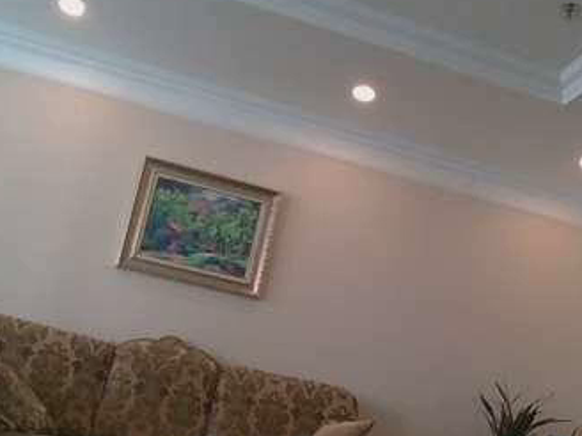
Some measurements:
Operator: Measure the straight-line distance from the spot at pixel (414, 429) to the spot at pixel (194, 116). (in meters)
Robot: It's about 2.20 metres.
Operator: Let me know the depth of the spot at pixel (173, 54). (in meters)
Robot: The spot at pixel (173, 54) sits about 3.87 metres away.
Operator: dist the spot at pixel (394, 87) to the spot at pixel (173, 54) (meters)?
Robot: Looks like 1.20 metres.
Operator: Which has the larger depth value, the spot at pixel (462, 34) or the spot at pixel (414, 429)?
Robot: The spot at pixel (414, 429) sits farther back.
